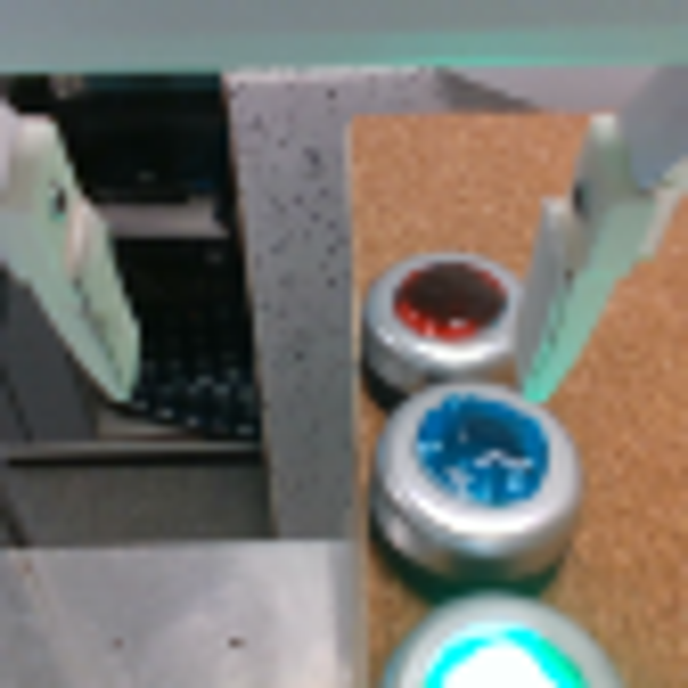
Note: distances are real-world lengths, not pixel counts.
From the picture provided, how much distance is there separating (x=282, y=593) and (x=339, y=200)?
0.628 m

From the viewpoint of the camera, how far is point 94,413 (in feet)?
6.212

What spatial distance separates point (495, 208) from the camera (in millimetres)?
443

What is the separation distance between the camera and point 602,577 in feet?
0.953

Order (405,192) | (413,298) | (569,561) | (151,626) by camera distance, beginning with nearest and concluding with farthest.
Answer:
(569,561), (413,298), (405,192), (151,626)

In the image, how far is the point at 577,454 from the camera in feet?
0.931

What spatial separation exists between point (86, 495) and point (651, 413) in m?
1.717

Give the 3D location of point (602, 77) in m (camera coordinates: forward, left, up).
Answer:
(0.964, -0.277, 0.298)

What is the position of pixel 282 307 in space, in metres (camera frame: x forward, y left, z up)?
(1.338, 0.109, 0.060)

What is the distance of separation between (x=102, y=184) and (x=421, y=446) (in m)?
1.565

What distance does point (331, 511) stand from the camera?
1.659 m

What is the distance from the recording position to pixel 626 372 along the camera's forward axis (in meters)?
0.359

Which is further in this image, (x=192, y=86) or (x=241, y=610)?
(x=192, y=86)

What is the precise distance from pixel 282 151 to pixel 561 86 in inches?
15.01

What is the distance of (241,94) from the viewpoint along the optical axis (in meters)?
1.115

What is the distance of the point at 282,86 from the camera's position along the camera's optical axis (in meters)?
1.109

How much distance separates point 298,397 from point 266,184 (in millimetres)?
406

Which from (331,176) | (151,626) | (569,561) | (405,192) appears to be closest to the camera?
(569,561)

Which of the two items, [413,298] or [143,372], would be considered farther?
[143,372]

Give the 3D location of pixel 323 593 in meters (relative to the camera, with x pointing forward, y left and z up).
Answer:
(0.759, 0.025, -0.219)

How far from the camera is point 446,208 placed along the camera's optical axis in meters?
0.444

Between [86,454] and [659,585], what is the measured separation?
1761 millimetres

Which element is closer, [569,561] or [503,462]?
[503,462]
